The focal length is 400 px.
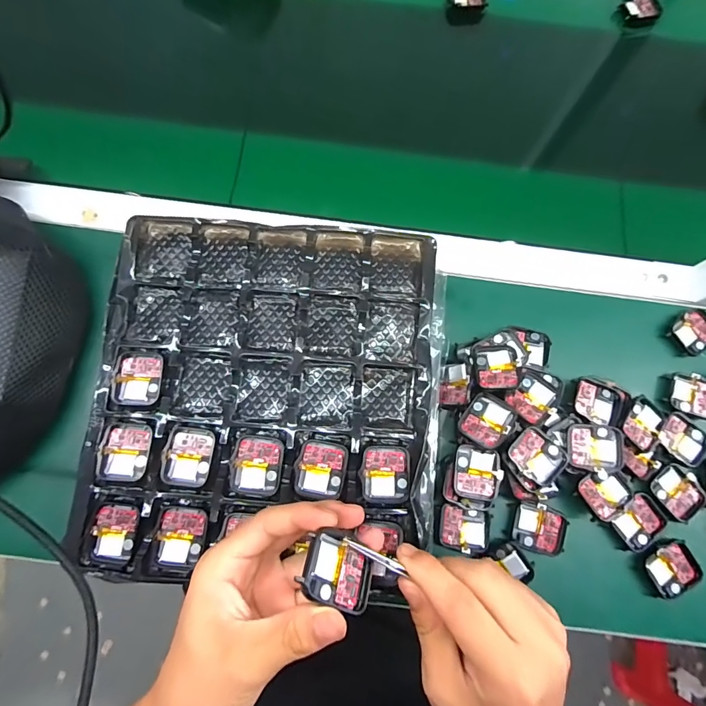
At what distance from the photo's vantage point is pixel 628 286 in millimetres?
399

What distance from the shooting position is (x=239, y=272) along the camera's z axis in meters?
0.339

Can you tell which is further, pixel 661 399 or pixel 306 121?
pixel 306 121

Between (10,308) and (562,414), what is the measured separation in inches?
18.27

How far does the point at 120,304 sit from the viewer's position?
32.9cm

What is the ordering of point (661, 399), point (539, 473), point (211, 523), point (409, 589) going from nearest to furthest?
point (409, 589) < point (211, 523) < point (539, 473) < point (661, 399)

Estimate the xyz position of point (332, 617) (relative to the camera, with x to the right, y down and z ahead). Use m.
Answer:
(-0.010, 0.134, 0.203)

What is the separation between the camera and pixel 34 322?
326 millimetres

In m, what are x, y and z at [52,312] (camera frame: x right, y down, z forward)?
(-0.253, -0.034, 0.337)

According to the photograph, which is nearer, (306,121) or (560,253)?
(560,253)

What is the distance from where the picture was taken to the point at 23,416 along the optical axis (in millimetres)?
318

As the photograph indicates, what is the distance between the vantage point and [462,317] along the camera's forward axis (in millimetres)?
381

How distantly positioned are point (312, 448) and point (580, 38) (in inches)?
28.07

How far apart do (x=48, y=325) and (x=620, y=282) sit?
525 millimetres

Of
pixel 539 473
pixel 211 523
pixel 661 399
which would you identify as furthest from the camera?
pixel 661 399

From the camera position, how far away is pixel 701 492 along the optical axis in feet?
1.132

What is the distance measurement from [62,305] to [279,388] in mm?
204

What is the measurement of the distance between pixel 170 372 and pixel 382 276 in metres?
0.189

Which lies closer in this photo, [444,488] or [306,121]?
[444,488]

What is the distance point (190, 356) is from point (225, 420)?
62mm

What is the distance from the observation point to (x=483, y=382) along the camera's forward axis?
34.4cm

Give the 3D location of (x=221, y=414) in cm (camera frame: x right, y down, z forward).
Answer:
(-10.3, 4.8, 31.2)

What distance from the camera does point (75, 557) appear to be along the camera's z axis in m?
0.289
